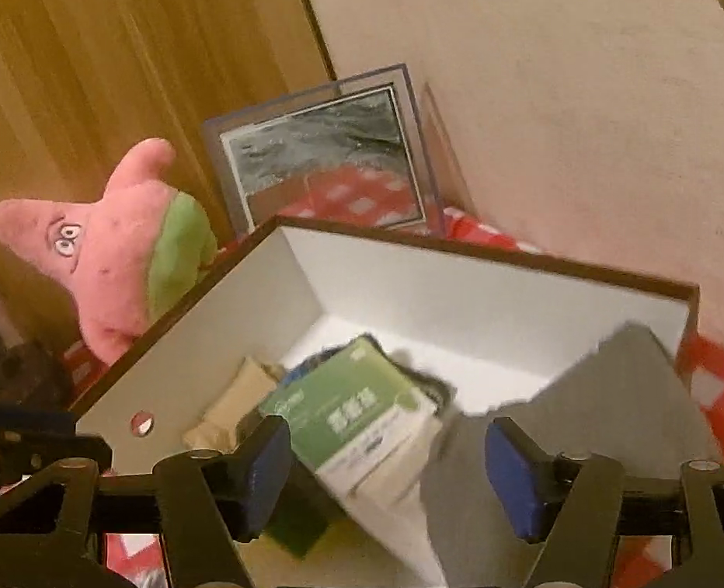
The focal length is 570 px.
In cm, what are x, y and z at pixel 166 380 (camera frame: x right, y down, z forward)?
(-15.1, 6.6, 42.9)

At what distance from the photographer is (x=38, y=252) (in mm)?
549

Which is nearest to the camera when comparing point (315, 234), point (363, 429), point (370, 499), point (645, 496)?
point (645, 496)

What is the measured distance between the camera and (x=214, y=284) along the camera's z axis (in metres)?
0.452

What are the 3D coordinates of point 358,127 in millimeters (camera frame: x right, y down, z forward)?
(-4, -161, 548)

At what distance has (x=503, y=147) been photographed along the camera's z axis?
500mm

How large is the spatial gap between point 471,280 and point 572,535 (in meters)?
0.318

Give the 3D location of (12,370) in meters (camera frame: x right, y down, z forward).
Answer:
(-0.362, 0.079, 0.520)

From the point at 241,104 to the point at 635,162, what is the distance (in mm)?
464

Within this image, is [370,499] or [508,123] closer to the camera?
[370,499]

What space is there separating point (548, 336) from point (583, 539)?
12.54 inches

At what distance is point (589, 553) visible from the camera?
0.211 feet

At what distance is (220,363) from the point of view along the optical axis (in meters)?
0.467

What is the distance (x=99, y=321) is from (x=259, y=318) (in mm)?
197

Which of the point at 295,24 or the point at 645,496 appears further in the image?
the point at 295,24

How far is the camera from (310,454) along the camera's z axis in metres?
0.337

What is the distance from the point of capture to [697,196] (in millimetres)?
335

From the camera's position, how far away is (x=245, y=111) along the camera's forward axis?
563 millimetres

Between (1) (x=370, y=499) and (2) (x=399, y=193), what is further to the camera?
(2) (x=399, y=193)

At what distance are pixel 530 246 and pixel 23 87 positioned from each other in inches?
21.88

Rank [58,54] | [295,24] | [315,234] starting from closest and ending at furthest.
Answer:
[315,234]
[58,54]
[295,24]

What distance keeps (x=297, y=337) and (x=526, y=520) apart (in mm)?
440

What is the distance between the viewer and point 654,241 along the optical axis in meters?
0.394
